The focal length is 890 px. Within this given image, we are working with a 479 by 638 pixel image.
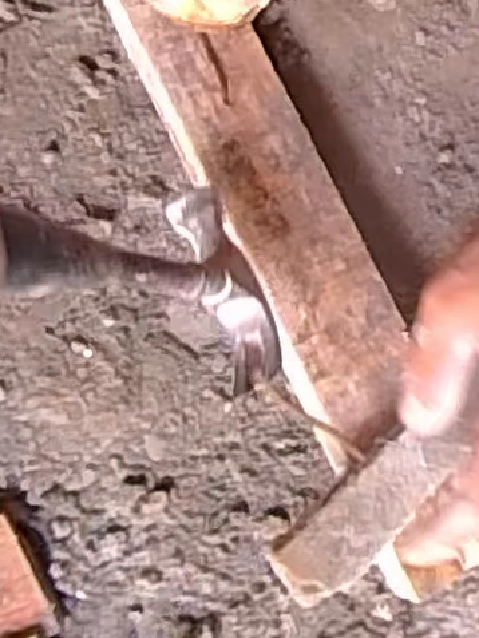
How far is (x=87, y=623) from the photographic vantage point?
50.1 cm

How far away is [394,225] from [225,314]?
0.464ft

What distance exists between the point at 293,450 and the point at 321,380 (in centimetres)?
6.9

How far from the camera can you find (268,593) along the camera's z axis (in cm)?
49.3

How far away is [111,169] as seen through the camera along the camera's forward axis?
48.5cm

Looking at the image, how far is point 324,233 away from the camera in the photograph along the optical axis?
0.444 meters

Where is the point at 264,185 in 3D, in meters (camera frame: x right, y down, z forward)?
(0.013, -0.068, 0.444)

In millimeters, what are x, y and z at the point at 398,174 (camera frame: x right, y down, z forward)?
(90, -82, 491)

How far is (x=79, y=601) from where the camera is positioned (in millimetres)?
499

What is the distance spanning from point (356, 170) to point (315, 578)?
216 mm

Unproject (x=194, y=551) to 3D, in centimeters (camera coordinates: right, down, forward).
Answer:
(-2.1, 11.8, 49.6)

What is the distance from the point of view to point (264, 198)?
0.443 m

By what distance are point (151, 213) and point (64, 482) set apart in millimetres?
144

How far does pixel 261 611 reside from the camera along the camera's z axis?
1.617ft

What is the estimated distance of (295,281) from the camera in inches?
17.33

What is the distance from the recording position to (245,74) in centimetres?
44.7

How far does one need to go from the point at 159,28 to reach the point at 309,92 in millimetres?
93

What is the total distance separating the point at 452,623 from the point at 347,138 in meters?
0.265
